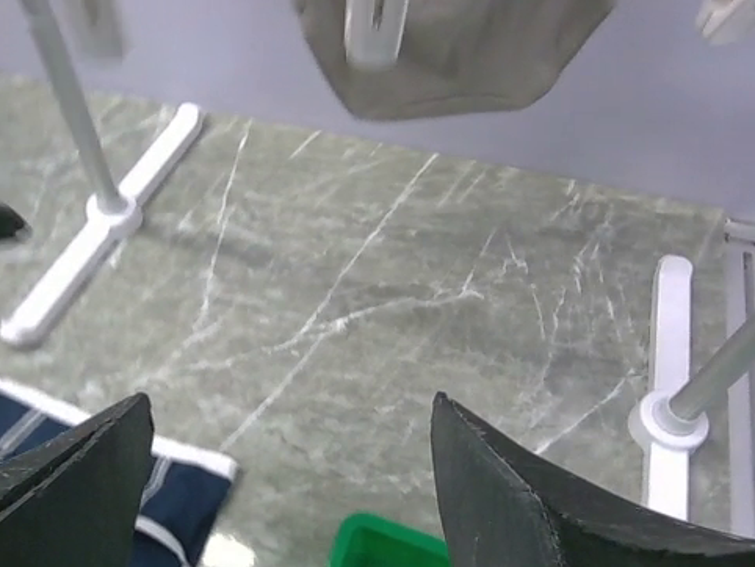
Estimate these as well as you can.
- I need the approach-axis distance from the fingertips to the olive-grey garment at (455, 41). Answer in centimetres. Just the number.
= 39.7
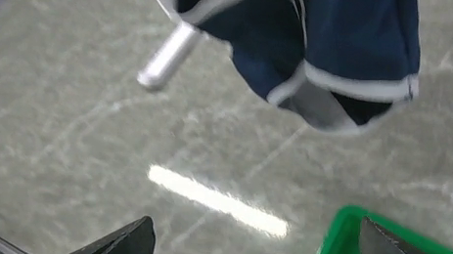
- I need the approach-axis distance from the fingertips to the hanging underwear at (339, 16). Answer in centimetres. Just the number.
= 11.0
